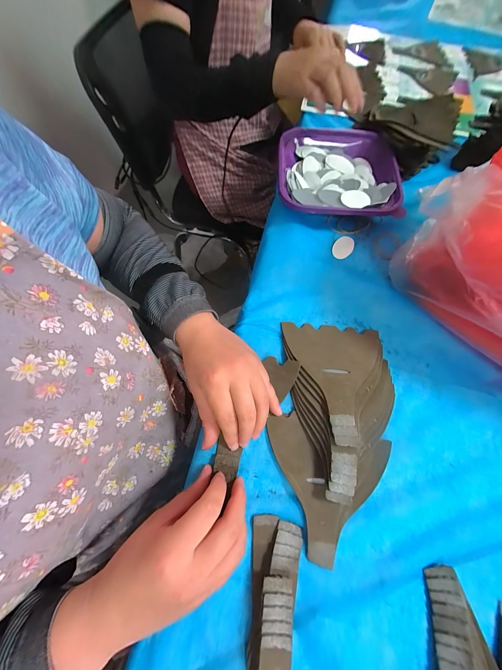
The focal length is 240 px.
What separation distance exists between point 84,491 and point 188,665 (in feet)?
0.567

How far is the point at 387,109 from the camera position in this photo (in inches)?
16.16

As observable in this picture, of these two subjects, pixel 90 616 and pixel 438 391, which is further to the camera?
pixel 438 391

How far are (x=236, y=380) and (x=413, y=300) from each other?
26.4 centimetres

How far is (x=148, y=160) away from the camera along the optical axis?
68.6cm

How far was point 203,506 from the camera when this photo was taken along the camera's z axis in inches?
7.82

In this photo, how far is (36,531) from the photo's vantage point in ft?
0.554

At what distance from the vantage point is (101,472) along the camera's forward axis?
0.219m

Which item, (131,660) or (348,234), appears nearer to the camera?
(131,660)

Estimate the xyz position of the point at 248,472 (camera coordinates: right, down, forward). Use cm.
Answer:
(-0.3, 14.6, 25.8)

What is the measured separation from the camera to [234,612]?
0.215 m

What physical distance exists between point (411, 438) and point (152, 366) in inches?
11.88

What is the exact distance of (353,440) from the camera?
0.243 meters

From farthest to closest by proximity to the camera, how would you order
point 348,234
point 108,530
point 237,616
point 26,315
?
1. point 348,234
2. point 108,530
3. point 237,616
4. point 26,315

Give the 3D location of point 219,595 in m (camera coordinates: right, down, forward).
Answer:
(-0.029, 0.233, 0.217)

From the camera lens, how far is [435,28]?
694 millimetres

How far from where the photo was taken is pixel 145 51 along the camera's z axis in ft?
1.491

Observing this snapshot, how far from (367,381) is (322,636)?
9.12 inches

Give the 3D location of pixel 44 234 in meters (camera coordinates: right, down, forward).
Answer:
(-0.166, -0.081, 0.195)

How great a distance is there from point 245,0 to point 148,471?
87.6cm

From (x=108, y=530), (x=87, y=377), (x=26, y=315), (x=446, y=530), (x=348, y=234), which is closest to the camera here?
(x=26, y=315)

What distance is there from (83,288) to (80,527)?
0.207 m

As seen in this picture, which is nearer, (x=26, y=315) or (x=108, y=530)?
(x=26, y=315)
